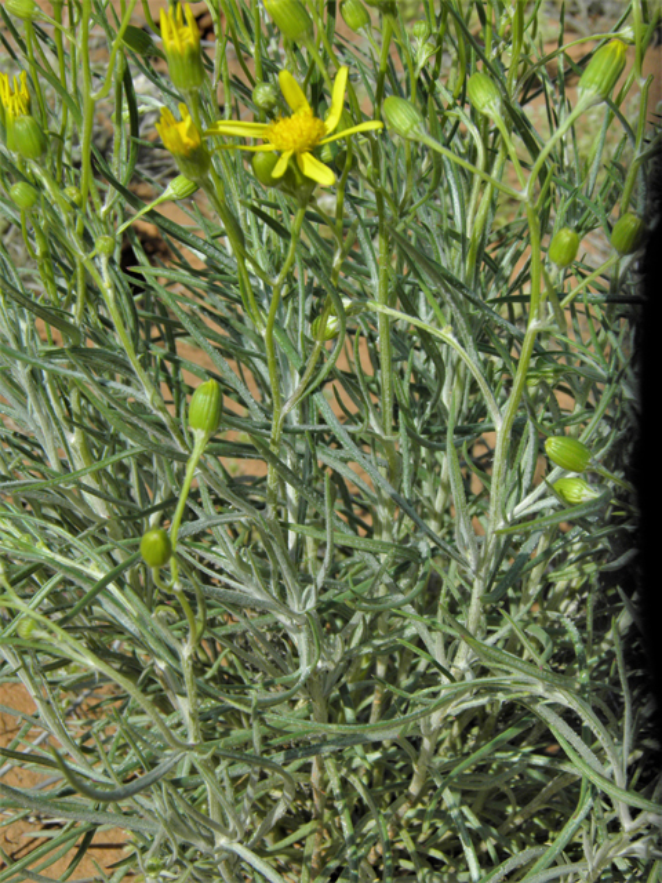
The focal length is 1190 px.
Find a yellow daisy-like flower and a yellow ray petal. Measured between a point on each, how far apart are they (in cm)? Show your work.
Yellow daisy-like flower: pixel (298, 130), depth ≈ 21.1 cm
Yellow ray petal: pixel (337, 100), depth ≈ 21.2 cm
Gap in the image plane ≈ 0.9 cm
Depth gap = 21.2 - 21.1 = 0.1 cm
Total distance = √(gap in the image plane² + depth gap²) = √(0.9² + 0.1²) = 0.9 cm
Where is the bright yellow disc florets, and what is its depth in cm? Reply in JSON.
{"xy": [297, 131], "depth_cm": 21.1}
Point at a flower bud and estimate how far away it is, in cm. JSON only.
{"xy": [602, 73], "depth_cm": 21.7}
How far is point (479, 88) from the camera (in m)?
0.230
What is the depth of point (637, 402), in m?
0.275
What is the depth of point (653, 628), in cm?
28.5
